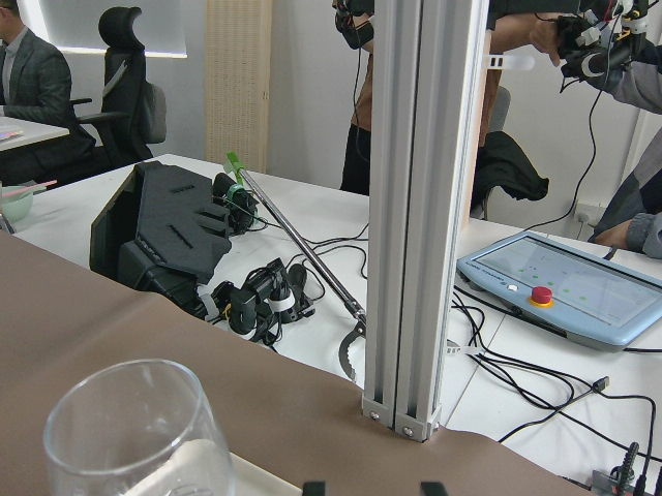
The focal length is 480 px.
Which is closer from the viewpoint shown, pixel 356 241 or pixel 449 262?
pixel 449 262

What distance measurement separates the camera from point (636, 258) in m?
0.926

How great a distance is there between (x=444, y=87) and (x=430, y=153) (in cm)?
4.2

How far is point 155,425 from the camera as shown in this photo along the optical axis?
225mm

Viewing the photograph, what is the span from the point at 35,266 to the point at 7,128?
1.532m

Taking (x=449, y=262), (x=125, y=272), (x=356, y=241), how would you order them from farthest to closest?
(x=356, y=241) → (x=125, y=272) → (x=449, y=262)

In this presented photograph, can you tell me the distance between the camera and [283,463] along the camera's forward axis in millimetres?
404

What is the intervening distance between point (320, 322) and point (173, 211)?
0.300m

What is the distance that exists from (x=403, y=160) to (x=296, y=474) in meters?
0.267

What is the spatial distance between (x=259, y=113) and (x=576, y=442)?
232.6cm

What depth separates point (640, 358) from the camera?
67.3 centimetres

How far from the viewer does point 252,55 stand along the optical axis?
8.036 feet

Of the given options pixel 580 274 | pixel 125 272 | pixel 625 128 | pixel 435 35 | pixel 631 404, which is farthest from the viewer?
pixel 625 128

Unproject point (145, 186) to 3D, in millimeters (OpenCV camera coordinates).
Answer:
(-305, -98, 781)

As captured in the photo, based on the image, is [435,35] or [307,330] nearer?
[435,35]

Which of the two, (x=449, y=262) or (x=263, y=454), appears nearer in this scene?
(x=449, y=262)

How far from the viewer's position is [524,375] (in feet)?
2.120

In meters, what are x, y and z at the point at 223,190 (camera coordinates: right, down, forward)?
(-0.231, -0.119, 1.019)

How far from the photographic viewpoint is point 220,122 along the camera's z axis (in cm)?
265.1

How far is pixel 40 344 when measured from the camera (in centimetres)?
55.1

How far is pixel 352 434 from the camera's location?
16.80 inches

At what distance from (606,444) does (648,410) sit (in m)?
0.090

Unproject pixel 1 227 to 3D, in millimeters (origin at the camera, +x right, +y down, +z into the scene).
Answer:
(-728, -41, 1049)
